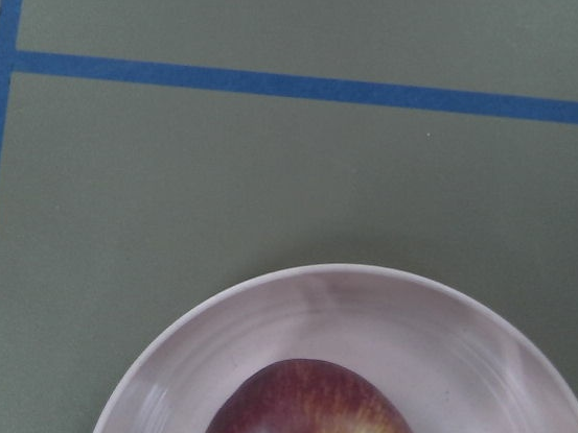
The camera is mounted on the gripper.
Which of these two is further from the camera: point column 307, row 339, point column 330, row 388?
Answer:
point column 307, row 339
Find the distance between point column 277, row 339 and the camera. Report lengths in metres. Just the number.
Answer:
0.202
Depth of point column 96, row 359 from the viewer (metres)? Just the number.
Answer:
0.211
